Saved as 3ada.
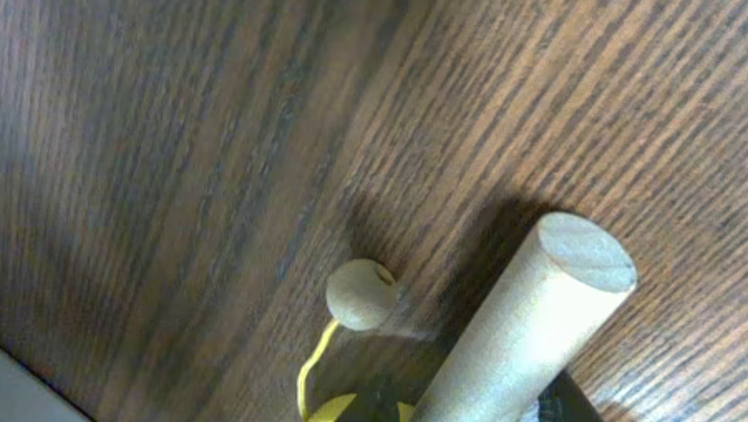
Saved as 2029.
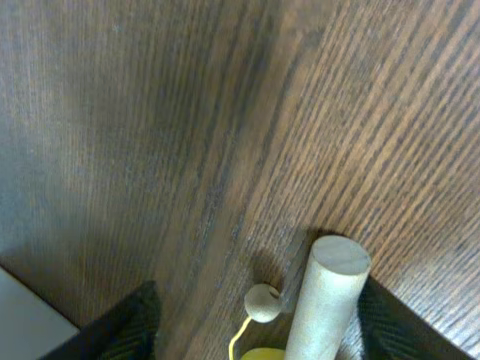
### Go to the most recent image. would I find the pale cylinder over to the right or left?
right

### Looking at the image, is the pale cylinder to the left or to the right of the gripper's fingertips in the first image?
right

